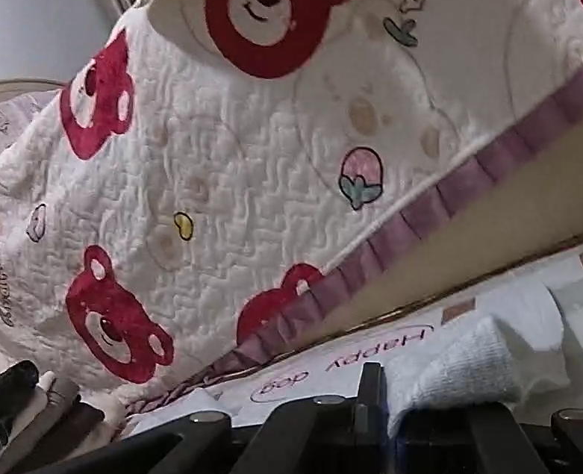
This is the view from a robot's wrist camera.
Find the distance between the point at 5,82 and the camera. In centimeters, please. about 210.0 cm
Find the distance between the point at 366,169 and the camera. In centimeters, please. about 71.8 cm
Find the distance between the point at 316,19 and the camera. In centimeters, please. about 68.5 cm
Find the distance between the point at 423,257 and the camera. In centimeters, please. about 72.9 cm
